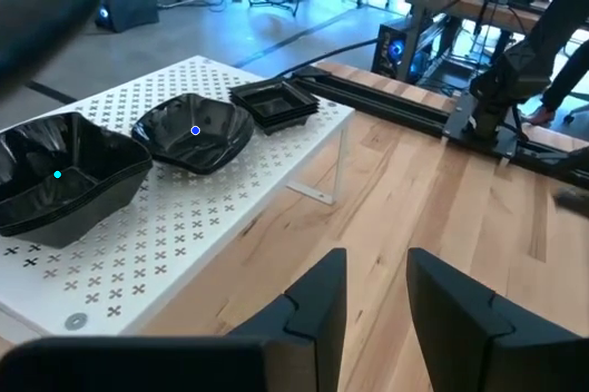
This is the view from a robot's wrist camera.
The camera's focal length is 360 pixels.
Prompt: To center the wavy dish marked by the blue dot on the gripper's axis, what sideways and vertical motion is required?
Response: Just 141 millimetres left and 9 millimetres up.

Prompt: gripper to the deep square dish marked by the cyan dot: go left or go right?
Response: Left, I think.

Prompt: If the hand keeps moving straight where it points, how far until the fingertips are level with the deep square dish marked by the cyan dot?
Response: About 141 millimetres, forward only.

